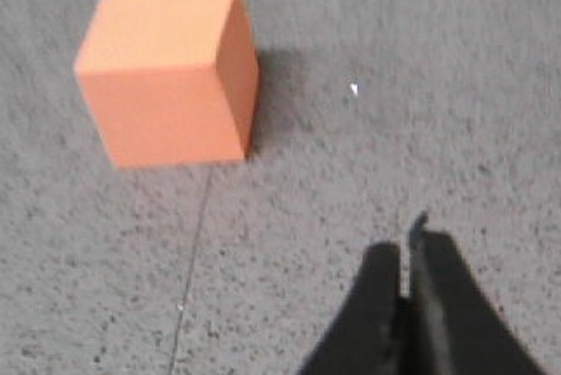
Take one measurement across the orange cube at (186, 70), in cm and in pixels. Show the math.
Real span ≈ 8.5 cm
Edge pixels: (77, 78), (256, 65)
Apparent span = sqrt((256 - 77)^2 + (78 - 65)^2) = 179 px
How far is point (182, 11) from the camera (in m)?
0.383
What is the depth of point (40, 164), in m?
0.401
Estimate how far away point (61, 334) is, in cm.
33.4
